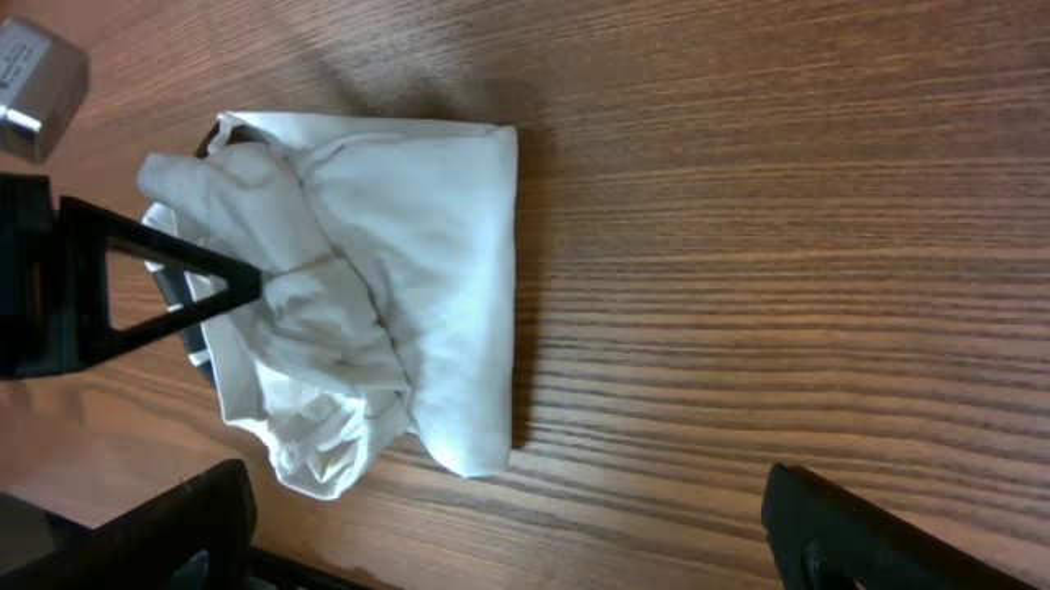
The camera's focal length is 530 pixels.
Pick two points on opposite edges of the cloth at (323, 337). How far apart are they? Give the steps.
Real size ≈ 19.0 cm
Edges: (321, 499), (328, 117)
Size in pixels = √((328 − 321)² + (499 − 117)²) = 382 px
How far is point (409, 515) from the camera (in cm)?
33.9
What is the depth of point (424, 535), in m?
0.337
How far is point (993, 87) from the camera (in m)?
0.162
